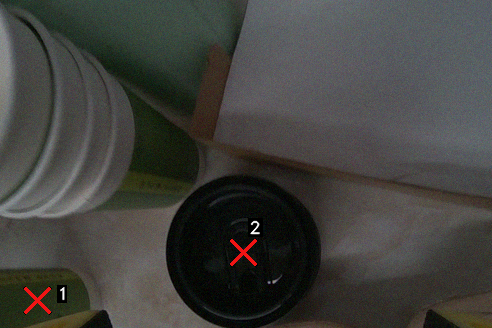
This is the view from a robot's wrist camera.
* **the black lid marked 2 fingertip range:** 0.115 m
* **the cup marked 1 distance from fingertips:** 0.205 m
